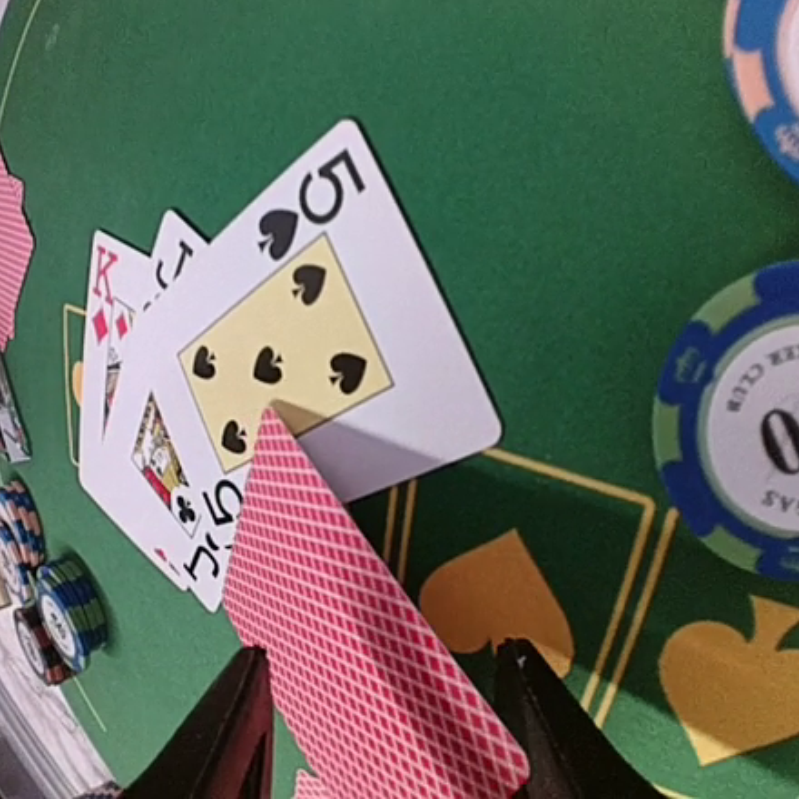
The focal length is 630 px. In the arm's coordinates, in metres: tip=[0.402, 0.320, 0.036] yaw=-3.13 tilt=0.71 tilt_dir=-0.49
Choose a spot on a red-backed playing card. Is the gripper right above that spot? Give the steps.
Red-backed playing card: pixel (385, 716)
Where the gripper would land: (388, 672)
Gap right in the picture ≈ 0.001 m
Gap up in the picture ≈ -0.008 m
Picture right, in the arm's axes = (cos(yaw), sin(yaw)) = (cos(-3.13), sin(-3.13)) = (-1.000, -0.012)
Picture up, in the arm's axes = (-sin(yaw), cos(yaw)) = (0.012, -1.000)
Move = gap right × picture right + gap up × picture up = 0.001 × (-1.000, -0.012) + (-0.008) × (0.012, -1.000) = (-0.001, 0.008) m
New position = tip + move = (0.402, 0.320) + (-0.001, 0.008) = (0.401, 0.328) m
Length of the move = √((-0.001)² + 0.008²) = 0.008 m
Lined up (within 0.02 m)? 0.008 < 0.02, so yes
